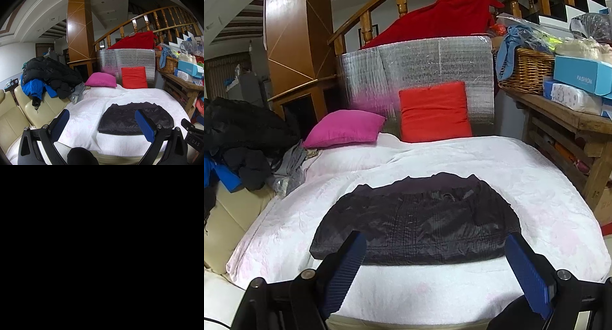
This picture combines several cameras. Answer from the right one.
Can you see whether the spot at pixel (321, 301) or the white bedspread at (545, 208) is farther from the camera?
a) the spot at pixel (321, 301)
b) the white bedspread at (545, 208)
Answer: b
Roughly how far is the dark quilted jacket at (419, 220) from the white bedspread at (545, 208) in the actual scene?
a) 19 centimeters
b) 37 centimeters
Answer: b
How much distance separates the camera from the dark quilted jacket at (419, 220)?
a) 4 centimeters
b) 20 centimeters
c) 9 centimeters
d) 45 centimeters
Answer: d
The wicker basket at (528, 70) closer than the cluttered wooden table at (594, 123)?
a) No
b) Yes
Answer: a
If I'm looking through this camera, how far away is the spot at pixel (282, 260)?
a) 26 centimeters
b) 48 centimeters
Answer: b
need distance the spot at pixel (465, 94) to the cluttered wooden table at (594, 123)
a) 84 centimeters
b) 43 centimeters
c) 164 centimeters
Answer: a
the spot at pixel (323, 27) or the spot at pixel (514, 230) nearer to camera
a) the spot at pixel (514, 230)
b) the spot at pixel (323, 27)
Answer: a
